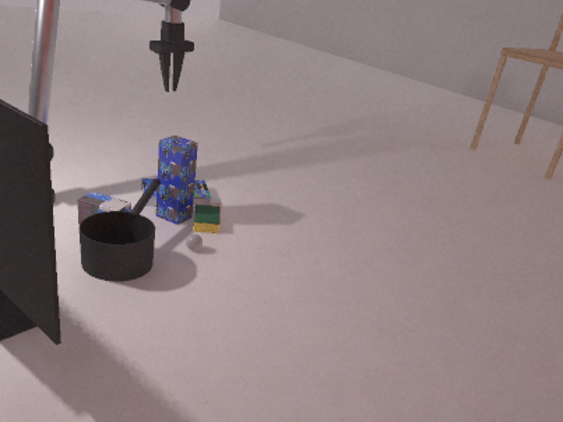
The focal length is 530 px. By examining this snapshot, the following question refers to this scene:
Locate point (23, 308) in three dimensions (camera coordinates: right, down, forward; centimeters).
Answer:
(-43.7, 16.4, 86.0)

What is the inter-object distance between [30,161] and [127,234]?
0.597 metres

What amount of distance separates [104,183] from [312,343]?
905 millimetres

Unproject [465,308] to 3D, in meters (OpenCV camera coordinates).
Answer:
(0.442, 0.235, 1.290)

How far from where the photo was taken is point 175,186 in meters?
1.414

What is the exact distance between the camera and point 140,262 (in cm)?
117.1

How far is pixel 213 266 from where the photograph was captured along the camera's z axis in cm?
128.5

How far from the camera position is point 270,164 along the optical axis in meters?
2.020

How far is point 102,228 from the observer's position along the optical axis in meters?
1.262

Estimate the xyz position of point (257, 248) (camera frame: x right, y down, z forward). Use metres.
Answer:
(-0.064, 0.099, 1.404)

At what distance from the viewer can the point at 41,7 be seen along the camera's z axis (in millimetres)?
1276

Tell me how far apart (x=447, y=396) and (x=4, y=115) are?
886 millimetres

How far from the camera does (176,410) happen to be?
2.789 ft

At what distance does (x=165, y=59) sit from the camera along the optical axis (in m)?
1.669

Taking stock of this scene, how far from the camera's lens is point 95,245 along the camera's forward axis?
112.1 cm
